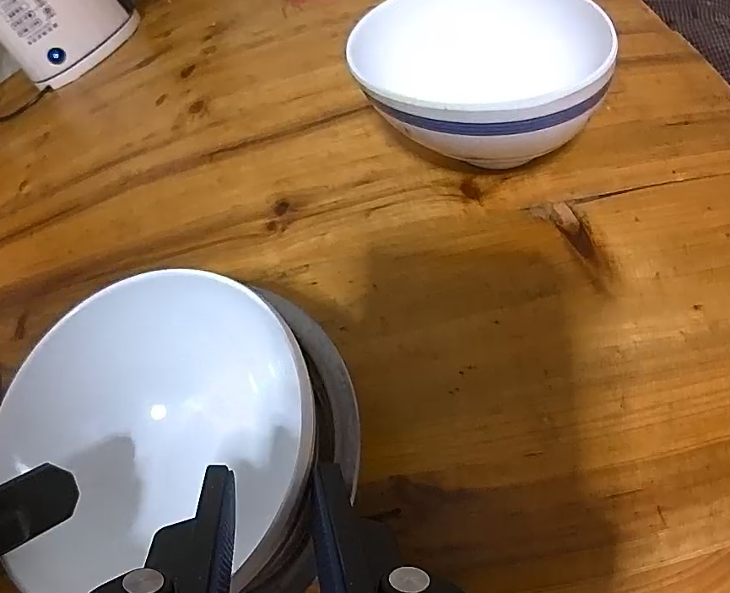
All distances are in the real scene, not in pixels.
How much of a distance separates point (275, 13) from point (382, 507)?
389 millimetres

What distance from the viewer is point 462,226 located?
21.5 cm

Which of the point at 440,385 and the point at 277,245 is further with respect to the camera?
the point at 277,245

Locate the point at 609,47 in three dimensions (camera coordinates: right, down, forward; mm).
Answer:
(97, -95, 167)

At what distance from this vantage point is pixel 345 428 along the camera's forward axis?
133 mm

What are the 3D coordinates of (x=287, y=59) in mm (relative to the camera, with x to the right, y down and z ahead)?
(-47, -166, 333)

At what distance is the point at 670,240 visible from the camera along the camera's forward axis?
186 millimetres

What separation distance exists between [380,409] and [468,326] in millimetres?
45

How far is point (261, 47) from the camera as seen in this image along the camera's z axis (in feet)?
1.16

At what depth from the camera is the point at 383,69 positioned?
20.7 cm

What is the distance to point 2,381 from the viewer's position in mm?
242

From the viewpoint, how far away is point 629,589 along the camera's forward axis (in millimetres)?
126

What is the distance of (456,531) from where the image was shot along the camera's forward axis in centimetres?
15.1

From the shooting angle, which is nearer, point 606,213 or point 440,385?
point 440,385

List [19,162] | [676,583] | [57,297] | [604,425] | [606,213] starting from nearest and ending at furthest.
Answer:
[676,583] → [604,425] → [606,213] → [57,297] → [19,162]

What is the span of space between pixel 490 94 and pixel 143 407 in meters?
0.20

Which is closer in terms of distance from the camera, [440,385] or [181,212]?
[440,385]

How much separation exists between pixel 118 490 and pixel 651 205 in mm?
236

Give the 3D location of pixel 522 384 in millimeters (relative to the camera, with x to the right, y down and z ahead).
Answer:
(55, 29, 172)

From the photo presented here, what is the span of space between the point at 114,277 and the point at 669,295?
267 mm

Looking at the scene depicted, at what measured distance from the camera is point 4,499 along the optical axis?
0.364 ft

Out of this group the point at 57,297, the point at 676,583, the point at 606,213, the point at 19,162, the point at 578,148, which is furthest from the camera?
the point at 19,162

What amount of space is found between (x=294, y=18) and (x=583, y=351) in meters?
0.33
